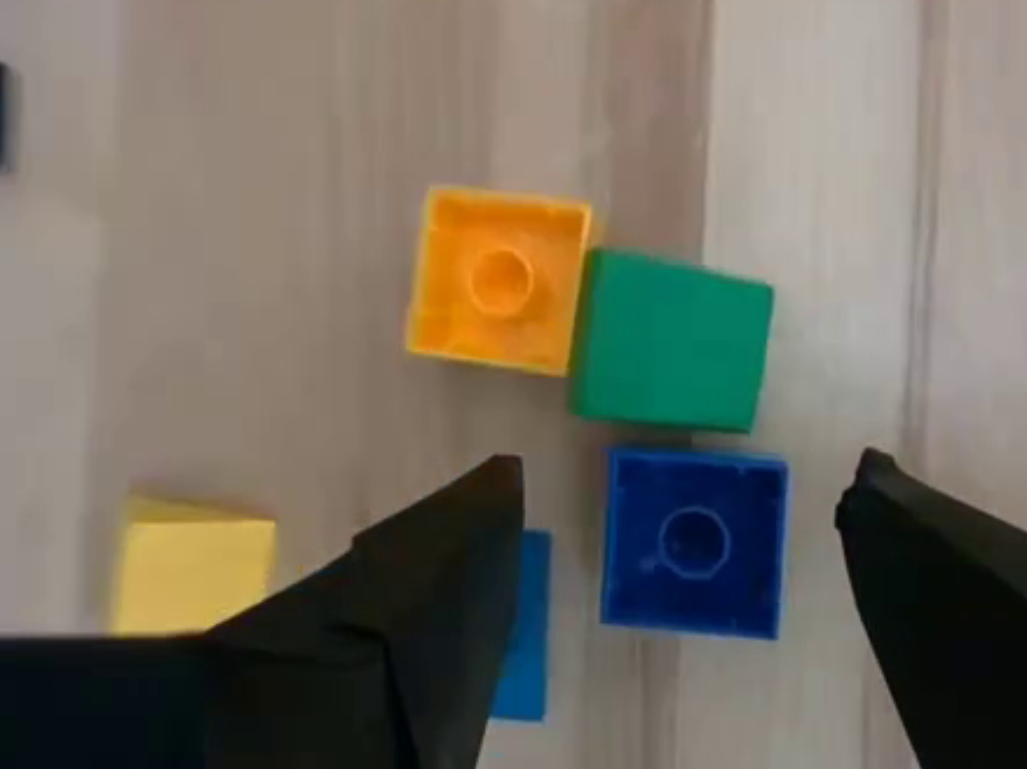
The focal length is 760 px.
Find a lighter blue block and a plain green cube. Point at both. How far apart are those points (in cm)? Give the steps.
Lighter blue block: pixel (528, 655), depth ≈ 15.3 cm
Plain green cube: pixel (674, 338), depth ≈ 13.3 cm
Gap across the image ≈ 6.9 cm
Depth gap = 15.3 − 13.3 = 2.0 cm
Straight-line distance = √(gap across the image² + depth gap²) = √(6.9² + 2.0²) = 7.2 cm
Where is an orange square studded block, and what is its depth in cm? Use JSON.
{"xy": [500, 280], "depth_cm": 14.1}
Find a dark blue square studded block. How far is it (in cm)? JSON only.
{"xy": [692, 542], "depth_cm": 13.7}
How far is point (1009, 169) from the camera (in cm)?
15.1
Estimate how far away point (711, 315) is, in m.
0.136
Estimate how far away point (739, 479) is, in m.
0.136
